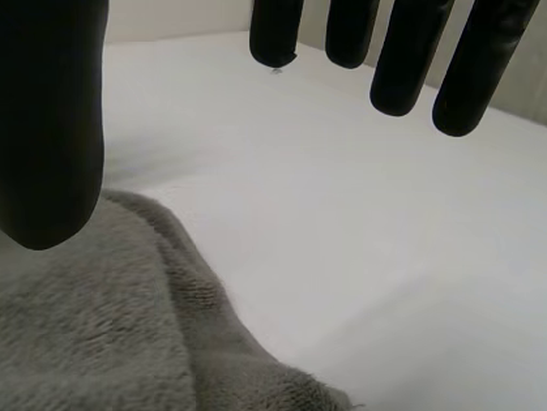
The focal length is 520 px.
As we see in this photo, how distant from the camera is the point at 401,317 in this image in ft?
1.071

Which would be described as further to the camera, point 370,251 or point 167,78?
point 167,78

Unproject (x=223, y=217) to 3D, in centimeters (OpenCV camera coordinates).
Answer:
(-3.9, 0.9, 40.6)

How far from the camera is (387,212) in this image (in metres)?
0.436

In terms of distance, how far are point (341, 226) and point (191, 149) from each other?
0.178m

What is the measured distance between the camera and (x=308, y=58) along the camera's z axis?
853 mm

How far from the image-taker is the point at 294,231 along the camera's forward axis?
1.309 ft

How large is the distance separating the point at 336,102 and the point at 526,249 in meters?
0.331

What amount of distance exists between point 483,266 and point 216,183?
0.743ft

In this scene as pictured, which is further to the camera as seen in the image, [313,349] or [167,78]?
[167,78]

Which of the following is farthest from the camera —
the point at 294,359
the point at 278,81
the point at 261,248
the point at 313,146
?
the point at 278,81

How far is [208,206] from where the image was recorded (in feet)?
1.368

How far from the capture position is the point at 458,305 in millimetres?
341

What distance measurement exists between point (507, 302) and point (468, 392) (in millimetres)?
94

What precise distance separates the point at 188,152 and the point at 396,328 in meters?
0.269

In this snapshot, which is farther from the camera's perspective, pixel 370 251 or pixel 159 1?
pixel 159 1

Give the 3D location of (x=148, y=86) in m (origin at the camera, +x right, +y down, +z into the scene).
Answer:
(-0.159, -0.151, 0.649)

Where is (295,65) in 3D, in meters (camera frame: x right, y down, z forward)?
(0.035, -0.220, 0.803)

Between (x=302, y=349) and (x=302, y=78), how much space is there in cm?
51.6

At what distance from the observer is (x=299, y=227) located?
1.328 ft

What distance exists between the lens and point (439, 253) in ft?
1.279

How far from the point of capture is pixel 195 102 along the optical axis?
0.616 metres

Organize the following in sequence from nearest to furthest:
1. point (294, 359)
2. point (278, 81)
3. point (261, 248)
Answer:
point (294, 359) → point (261, 248) → point (278, 81)
